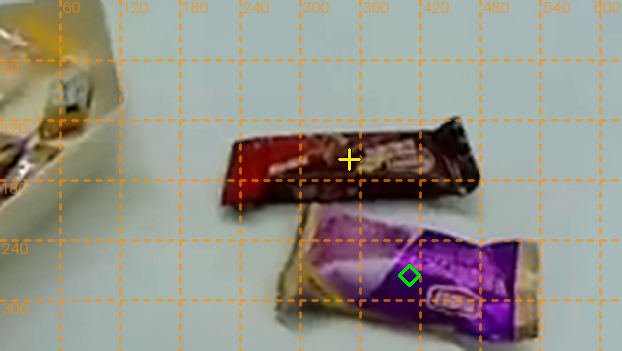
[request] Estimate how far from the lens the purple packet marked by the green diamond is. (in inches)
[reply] Approximately 7.0 inches.
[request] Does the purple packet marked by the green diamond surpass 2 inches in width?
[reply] No.
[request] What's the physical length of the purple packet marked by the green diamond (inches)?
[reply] Approximately 3.3 inches.
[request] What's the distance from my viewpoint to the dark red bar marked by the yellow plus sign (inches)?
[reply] Approximately 8.3 inches.
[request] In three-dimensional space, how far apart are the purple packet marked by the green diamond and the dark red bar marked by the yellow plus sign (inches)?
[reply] Approximately 2.2 inches.
